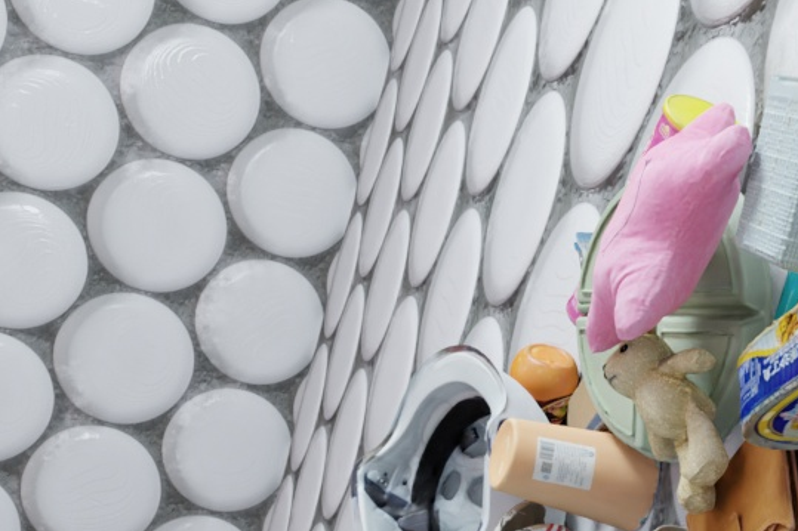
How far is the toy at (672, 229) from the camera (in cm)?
92.8
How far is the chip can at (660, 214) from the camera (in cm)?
112.4
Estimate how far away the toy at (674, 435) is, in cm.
94.4
